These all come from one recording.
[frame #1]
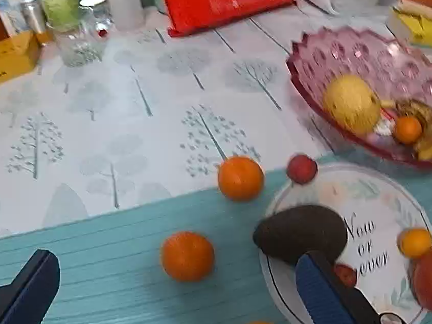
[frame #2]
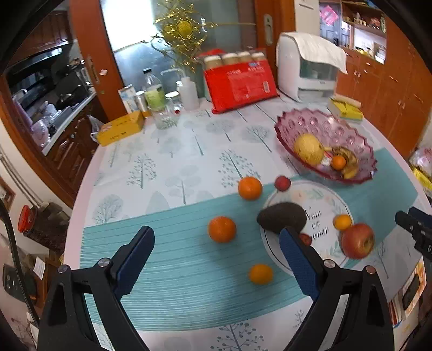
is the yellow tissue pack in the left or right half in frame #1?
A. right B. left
B. left

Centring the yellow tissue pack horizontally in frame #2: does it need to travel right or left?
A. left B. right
B. right

